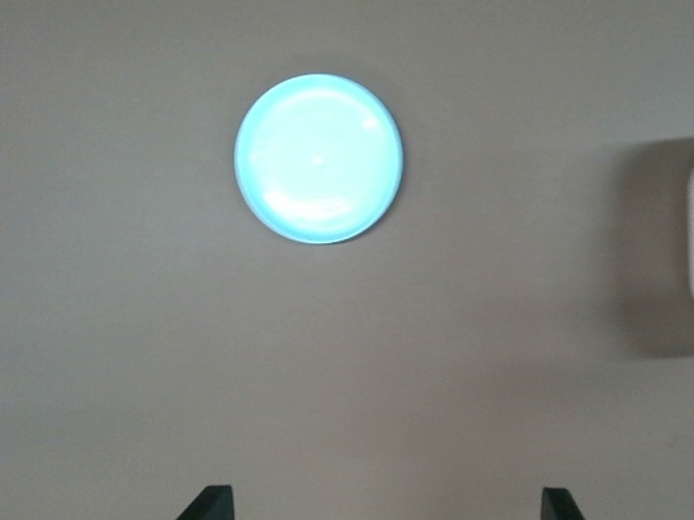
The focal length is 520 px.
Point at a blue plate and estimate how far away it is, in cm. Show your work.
Location: (318, 156)
Edges: (259, 99), (378, 218)
Apparent span = √((378 - 259)² + (218 - 99)²) = 168 px
Real span ≈ 18.7 cm
Distance = focal length × real span / apparent span = 520 × 18.7 / 168 = 57.9 cm
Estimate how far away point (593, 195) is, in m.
0.608
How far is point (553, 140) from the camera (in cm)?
60.0
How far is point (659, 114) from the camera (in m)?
0.595
